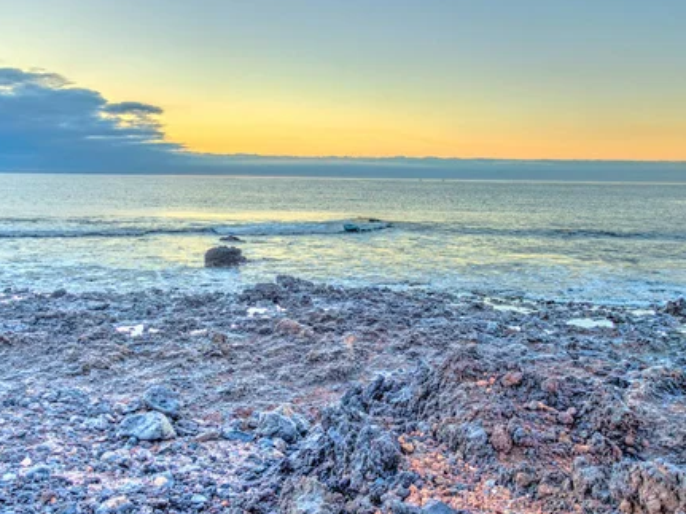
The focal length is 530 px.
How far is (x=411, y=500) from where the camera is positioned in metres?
3.52

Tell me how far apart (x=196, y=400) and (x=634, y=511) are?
15.1ft

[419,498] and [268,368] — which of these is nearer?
[419,498]

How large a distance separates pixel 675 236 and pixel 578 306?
23.4 m

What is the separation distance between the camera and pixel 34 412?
5467 millimetres

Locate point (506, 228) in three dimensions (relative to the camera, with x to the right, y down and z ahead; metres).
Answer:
(10.56, -1.83, 34.62)

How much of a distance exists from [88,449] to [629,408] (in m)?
4.87

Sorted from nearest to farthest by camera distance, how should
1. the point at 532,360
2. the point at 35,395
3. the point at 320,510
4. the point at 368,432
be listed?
the point at 320,510 < the point at 368,432 < the point at 35,395 < the point at 532,360

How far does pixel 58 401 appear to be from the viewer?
5855 mm

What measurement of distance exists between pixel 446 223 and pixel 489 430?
34.4m

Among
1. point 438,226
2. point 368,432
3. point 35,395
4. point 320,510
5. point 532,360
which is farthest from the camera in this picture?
point 438,226

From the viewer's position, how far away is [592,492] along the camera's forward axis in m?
3.47

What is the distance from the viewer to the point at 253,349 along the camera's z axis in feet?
27.6

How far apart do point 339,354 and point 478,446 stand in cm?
397

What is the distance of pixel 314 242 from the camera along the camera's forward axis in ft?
83.5

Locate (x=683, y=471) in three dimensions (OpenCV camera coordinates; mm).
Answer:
(2202, 1394, 3481)

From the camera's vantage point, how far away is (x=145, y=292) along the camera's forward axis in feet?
42.1

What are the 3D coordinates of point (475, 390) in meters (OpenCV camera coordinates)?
(1.21, 1.24, 4.91)

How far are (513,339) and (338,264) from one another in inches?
396

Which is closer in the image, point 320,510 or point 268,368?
point 320,510

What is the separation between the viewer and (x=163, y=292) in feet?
42.6

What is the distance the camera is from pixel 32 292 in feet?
41.4

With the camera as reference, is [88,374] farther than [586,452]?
Yes
